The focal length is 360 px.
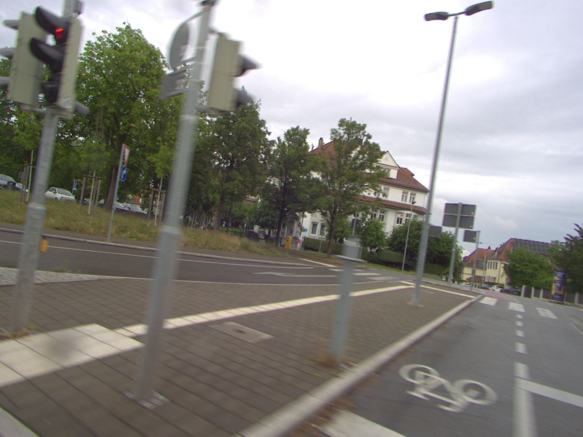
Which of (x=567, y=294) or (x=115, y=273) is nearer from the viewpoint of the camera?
(x=115, y=273)

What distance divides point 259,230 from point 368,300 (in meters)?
41.5

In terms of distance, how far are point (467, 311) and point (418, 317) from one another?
160 inches

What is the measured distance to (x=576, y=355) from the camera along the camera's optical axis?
24.0ft

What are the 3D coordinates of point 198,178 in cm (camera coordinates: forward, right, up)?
(3457, -909, 367)

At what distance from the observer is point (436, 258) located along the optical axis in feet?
164

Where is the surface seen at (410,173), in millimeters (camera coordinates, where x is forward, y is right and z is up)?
(56099, 18070, 6557)

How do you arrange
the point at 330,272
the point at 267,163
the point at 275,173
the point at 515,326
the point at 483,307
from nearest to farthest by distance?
the point at 515,326
the point at 483,307
the point at 330,272
the point at 267,163
the point at 275,173

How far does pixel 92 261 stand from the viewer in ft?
29.4

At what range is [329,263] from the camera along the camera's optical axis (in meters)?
21.3

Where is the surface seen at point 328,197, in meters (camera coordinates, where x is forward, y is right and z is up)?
(21.39, 2.16, 1.16)

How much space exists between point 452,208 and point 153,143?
17833 millimetres

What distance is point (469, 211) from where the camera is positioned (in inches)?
803

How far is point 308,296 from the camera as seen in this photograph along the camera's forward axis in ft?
27.4

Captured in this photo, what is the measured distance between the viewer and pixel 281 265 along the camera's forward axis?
15.9m

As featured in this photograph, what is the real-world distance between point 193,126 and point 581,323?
1588 centimetres

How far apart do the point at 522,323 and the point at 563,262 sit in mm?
43597

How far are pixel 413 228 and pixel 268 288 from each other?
4001cm

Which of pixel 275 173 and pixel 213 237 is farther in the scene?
pixel 275 173

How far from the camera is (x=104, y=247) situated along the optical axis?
12340 mm

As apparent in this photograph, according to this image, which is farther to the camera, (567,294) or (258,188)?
(567,294)

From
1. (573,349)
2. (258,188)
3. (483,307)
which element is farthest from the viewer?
(258,188)

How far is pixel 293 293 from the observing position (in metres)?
8.32
